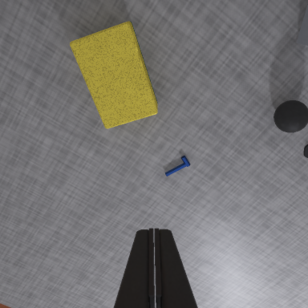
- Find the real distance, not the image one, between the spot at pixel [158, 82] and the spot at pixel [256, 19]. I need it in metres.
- 0.139 metres
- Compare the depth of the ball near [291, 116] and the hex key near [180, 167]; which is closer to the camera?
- the ball
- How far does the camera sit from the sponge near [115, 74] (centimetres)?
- 32.6 centimetres
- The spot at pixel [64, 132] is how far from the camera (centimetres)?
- 40.2 centimetres
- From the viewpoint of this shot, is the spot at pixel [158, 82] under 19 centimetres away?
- no
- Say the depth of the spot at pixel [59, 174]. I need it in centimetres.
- 43.4 centimetres
